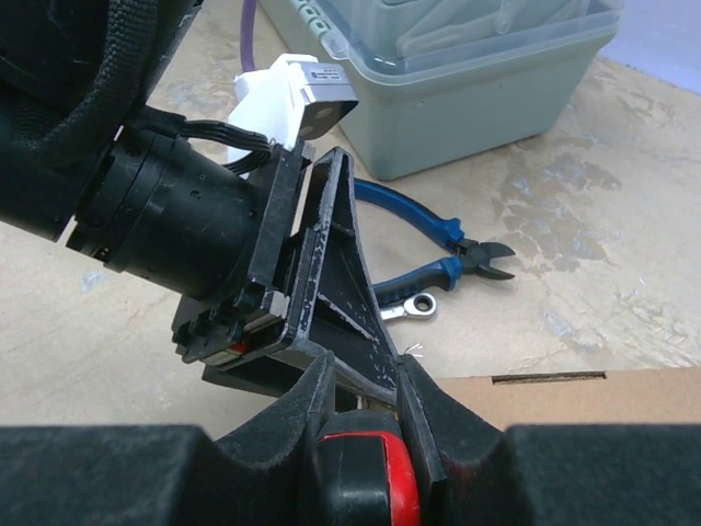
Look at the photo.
Of the surface at [474, 210] and the surface at [608, 107], the lower depth value goes to the surface at [474, 210].
The scene depth at the surface at [382, 81] is 30 centimeters.
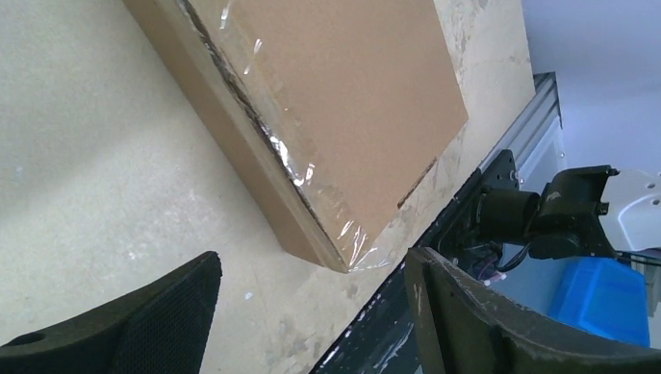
Of the surface at [313, 201] and the surface at [407, 7], the lower depth value goes to the surface at [313, 201].
The scene depth at the surface at [205, 34] is 19 centimeters.
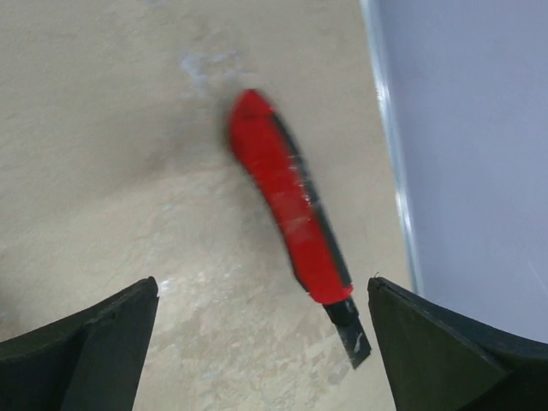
Of the surface at [98, 124] and the surface at [240, 16], the lower depth value goes to the surface at [98, 124].
The scene depth at the surface at [258, 283] is 28 centimeters.
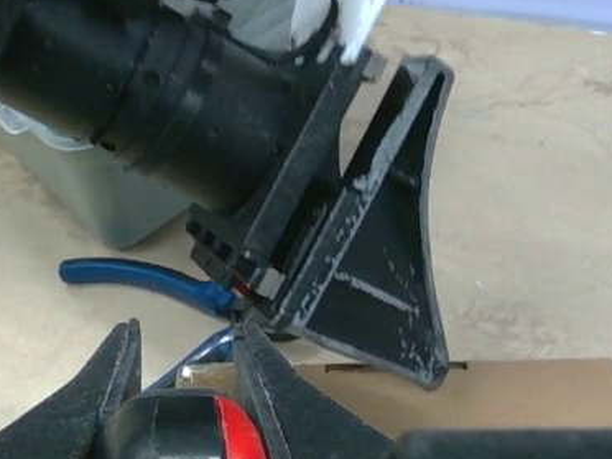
Of the surface at [79, 334] and the surface at [435, 99], the lower depth value goes to the surface at [435, 99].
The scene depth at the surface at [535, 111] is 52 centimeters.
